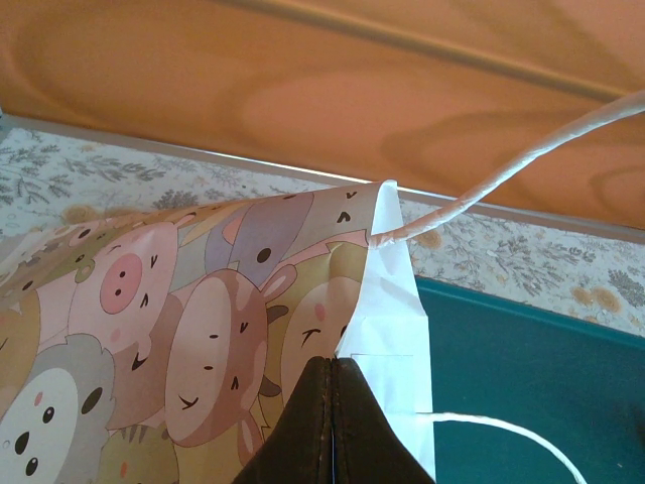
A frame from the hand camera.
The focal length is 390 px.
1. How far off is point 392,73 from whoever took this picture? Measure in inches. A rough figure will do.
18 inches.
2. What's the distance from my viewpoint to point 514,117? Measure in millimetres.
504 millimetres.
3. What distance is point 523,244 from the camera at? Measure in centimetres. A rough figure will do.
55 centimetres.
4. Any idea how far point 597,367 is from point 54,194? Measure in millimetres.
619 millimetres.
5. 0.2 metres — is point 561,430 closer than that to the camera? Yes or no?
No.
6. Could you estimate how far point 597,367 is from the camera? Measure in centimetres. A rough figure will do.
44 centimetres.
